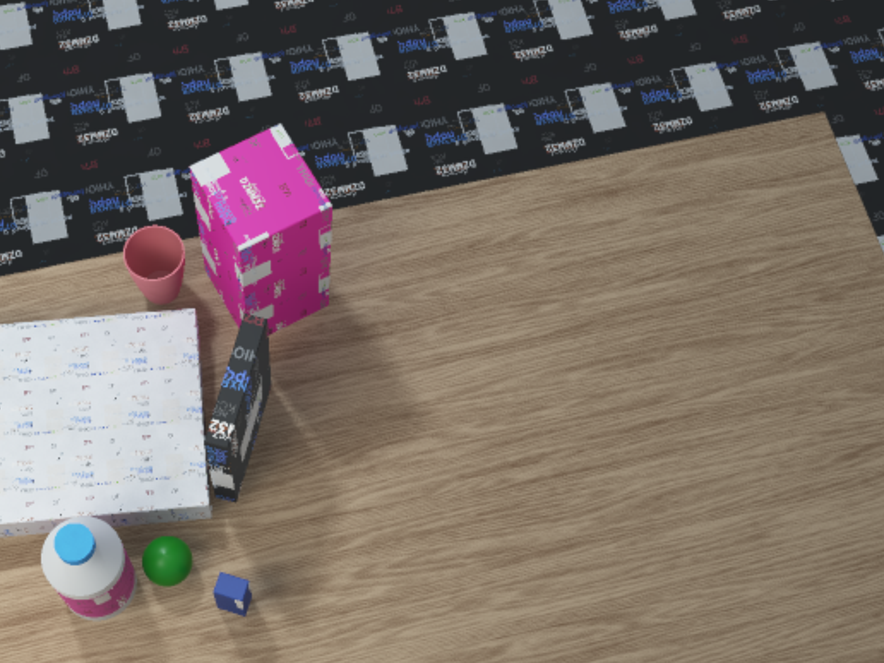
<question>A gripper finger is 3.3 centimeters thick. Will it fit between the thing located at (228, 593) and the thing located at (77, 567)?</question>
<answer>yep</answer>
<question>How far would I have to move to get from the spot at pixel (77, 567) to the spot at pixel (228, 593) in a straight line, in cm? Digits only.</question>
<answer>12.8</answer>
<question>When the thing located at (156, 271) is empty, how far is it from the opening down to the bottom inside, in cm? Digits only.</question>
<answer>6.9</answer>
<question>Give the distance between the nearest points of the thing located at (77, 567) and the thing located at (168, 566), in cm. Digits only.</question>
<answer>0.8</answer>
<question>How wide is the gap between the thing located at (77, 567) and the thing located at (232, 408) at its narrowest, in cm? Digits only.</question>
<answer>9.2</answer>
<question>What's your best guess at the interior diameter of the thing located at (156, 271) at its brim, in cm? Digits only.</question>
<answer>5.1</answer>
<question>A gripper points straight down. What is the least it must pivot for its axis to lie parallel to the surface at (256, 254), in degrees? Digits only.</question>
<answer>0</answer>
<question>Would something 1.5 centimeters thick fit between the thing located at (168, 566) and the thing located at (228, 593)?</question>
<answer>yep</answer>
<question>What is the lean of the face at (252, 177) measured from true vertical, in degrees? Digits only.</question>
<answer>90</answer>
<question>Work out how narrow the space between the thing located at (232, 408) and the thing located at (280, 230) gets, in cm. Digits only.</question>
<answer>3.5</answer>
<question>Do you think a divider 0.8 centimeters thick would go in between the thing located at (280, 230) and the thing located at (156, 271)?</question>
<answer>yep</answer>
